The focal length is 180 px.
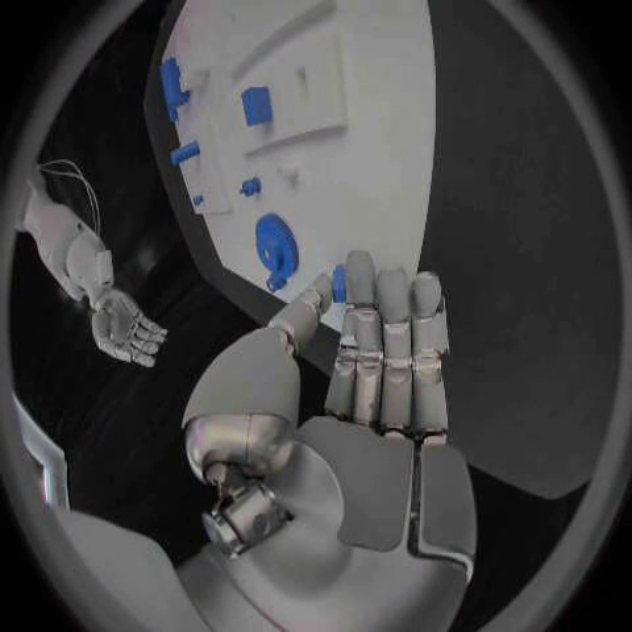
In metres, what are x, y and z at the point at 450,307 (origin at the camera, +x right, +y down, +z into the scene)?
(0.098, -0.005, 0.111)

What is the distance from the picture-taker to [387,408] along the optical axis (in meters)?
0.08

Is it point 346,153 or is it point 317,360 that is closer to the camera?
point 346,153

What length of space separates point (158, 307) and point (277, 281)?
104.5cm

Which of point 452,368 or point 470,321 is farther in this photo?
point 452,368

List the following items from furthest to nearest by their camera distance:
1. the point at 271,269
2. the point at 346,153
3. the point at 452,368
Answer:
the point at 271,269 > the point at 452,368 > the point at 346,153

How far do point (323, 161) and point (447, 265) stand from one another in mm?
102

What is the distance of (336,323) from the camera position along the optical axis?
7.79 inches

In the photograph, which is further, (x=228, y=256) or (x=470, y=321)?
(x=228, y=256)

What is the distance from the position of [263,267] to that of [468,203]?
0.770ft

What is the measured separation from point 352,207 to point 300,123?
0.06 m

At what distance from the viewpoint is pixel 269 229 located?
0.17 metres

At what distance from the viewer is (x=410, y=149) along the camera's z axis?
0.07 metres

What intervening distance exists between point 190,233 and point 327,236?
529 millimetres

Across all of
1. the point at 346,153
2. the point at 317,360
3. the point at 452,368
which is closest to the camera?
the point at 346,153

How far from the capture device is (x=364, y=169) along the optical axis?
9.5cm

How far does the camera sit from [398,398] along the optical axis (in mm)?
83

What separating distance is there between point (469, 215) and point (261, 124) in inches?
6.20

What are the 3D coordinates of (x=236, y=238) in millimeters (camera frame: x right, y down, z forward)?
(-129, -97, 250)

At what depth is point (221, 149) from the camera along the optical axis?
0.15 meters

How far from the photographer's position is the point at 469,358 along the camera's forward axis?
0.384 ft

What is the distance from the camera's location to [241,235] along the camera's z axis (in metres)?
0.23

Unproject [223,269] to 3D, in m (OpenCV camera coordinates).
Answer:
(-0.231, -0.091, 0.389)
